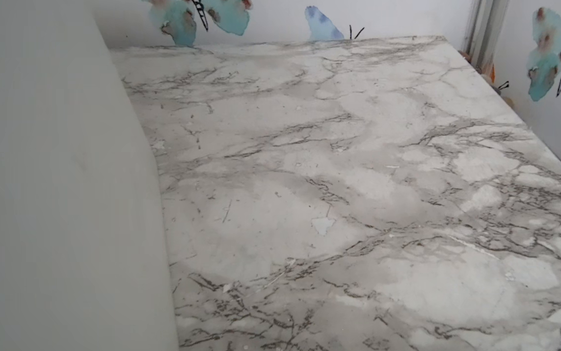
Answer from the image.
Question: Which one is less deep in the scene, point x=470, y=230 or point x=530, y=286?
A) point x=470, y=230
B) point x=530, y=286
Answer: B

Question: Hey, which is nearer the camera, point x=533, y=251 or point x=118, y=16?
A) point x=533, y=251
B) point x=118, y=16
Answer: A

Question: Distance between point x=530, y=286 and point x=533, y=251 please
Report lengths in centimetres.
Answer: 3 centimetres

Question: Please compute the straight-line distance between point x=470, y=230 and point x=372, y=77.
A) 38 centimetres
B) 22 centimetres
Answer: B

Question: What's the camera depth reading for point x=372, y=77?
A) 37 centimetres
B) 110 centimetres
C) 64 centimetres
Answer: A

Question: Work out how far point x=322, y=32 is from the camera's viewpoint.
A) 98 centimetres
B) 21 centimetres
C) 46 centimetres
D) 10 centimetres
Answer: C

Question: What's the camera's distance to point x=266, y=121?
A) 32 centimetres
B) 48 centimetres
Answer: A

